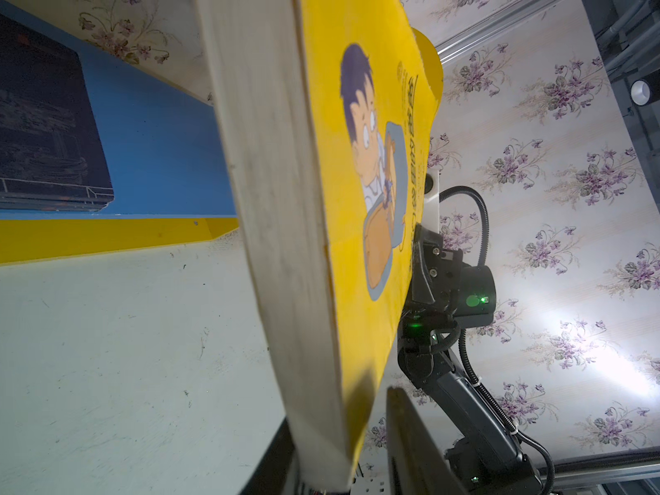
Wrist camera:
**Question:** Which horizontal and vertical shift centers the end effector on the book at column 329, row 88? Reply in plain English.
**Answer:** 0 cm to the left and 9 cm up, then it's aligned.

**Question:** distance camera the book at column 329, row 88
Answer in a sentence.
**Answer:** It's about 6 cm away.

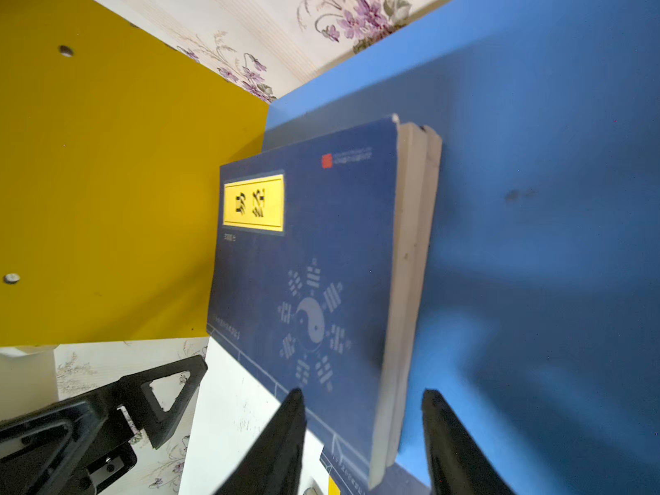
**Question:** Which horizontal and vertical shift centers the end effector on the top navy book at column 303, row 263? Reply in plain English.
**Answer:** 3 cm to the left and 2 cm up, then it's aligned.

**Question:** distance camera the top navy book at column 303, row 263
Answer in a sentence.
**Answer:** It's about 14 cm away.

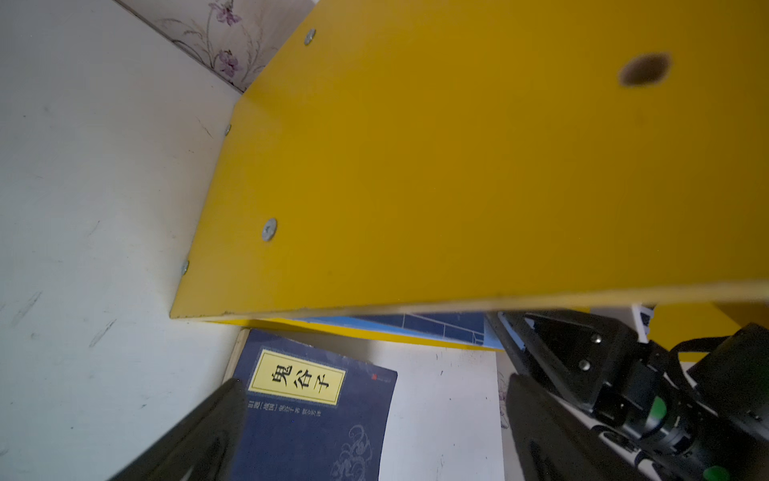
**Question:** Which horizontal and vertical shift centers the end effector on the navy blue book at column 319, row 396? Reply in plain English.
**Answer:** 6 cm to the left and 16 cm down, then it's aligned.

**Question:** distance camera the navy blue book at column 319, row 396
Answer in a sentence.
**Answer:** It's about 26 cm away.

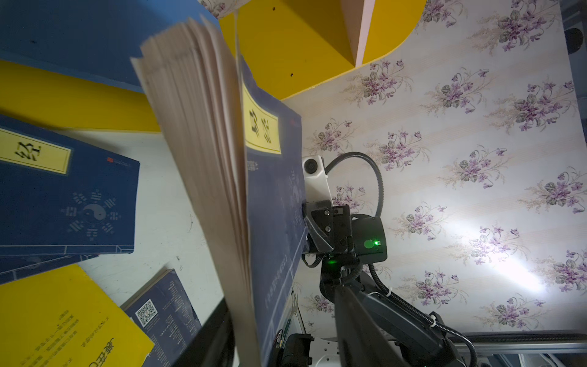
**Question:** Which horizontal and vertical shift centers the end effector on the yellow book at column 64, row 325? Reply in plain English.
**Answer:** 23 cm to the left and 14 cm down, then it's aligned.

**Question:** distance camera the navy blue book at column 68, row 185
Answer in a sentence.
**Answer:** It's about 24 cm away.

